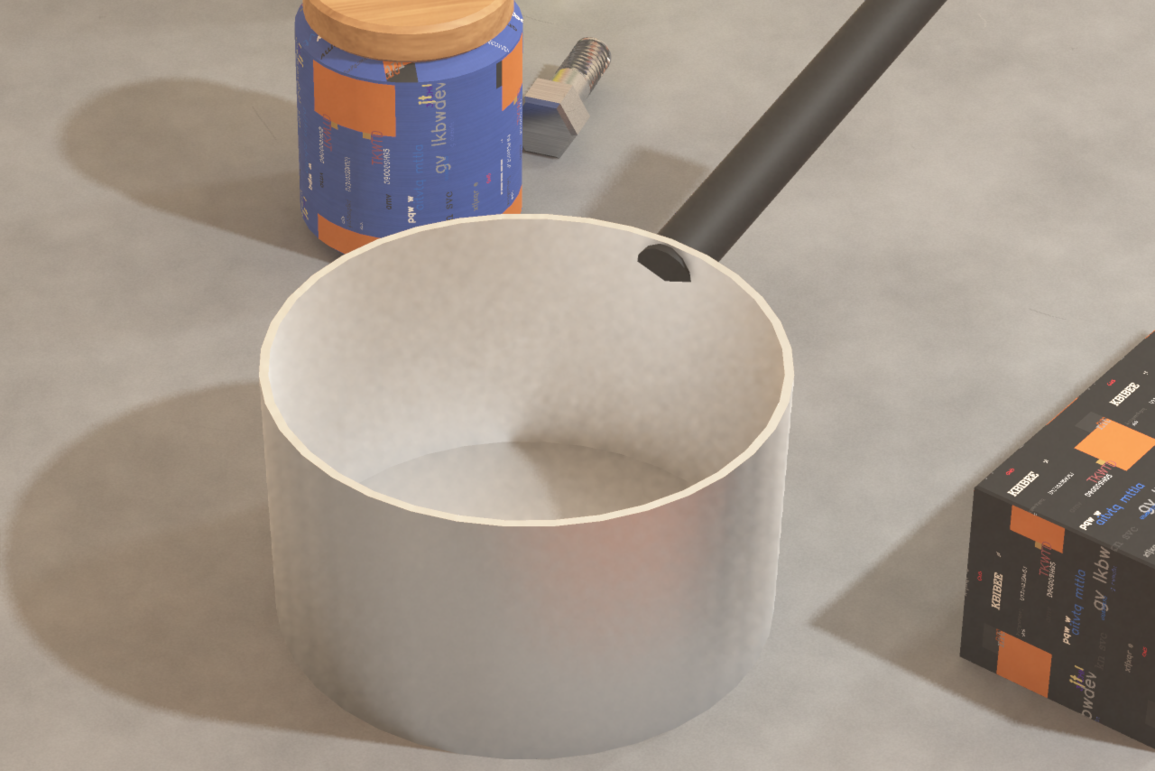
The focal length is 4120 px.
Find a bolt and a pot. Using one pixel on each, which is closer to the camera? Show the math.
Bolt: pixel (563, 99), depth ≈ 156.8 cm
Pot: pixel (547, 427), depth ≈ 142.4 cm
Comparison: 142.4 < 156.8
Closer: pot
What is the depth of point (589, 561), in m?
1.253
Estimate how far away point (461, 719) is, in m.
1.292
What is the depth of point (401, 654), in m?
1.285
